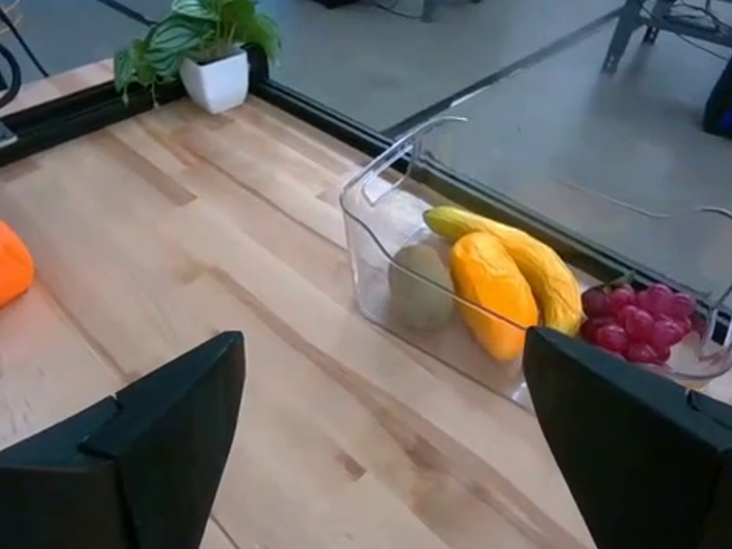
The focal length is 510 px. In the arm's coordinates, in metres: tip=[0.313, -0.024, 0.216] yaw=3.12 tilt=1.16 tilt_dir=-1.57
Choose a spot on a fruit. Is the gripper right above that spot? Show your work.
Fruit: pixel (493, 287)
Going straight down, the gripper lands: below the image
Gap right in the image ≈ 0.089 m
Gap up in the image ≈ 0.191 m
Image right, in the arm's axes = (cos(yaw), sin(yaw)) = (cos(3.12), sin(3.12)) = (-1.000, 0.022)
Image up, in the arm's axes = (-sin(yaw), cos(yaw)) = (-0.022, -1.000)
Move = gap right × image right + gap up × image up = 0.089 × (-1.000, 0.022) + 0.191 × (-0.022, -1.000) = (-0.093, -0.189) m
Target = tip + move = (0.313, -0.024) + (-0.093, -0.189) = (0.220, -0.213) m
Distance to move = √((-0.093)² + (-0.189)²) = 0.211 m
Lined up (within 0.02 m)? 0.211 ≥ 0.02, so no
